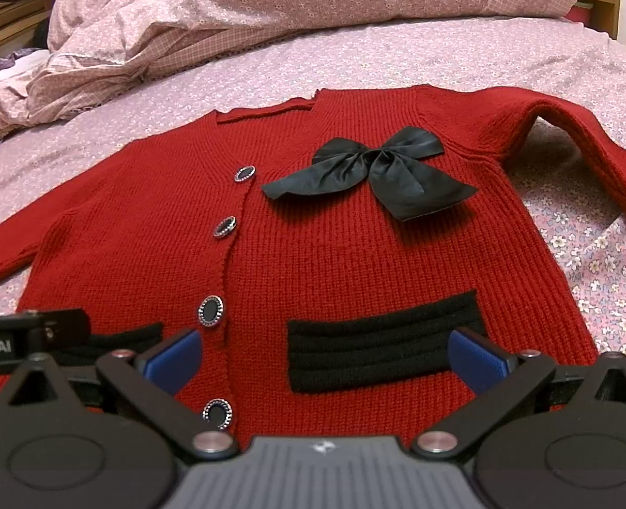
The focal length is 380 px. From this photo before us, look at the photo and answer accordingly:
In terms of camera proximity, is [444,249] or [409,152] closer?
[444,249]

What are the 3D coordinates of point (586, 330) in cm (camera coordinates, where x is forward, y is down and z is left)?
(15.3, 4.0, -13.5)

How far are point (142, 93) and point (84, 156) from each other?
0.768 feet

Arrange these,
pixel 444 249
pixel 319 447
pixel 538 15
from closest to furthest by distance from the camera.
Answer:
1. pixel 319 447
2. pixel 444 249
3. pixel 538 15

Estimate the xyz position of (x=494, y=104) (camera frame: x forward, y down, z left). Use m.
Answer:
(0.287, -0.128, -0.156)

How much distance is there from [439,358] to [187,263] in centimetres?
18.4

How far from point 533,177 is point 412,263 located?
5.58 inches

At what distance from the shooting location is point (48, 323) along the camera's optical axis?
0.406 ft

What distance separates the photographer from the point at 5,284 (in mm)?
309

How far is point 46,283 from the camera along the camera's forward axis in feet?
0.922

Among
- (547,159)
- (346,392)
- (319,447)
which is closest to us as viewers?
(319,447)

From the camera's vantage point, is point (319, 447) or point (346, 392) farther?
point (346, 392)

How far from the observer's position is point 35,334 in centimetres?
10.9

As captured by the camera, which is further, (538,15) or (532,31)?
(538,15)

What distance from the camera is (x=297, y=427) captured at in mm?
201

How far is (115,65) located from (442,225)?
728 millimetres

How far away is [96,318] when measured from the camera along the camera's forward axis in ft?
0.845

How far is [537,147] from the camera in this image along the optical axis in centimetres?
29.9

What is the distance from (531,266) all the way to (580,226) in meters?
0.076

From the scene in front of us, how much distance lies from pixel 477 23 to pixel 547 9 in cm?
22.5

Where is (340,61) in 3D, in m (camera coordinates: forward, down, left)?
(0.553, -0.303, -0.043)

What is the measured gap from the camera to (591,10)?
1.354 meters

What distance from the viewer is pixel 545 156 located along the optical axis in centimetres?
28.9
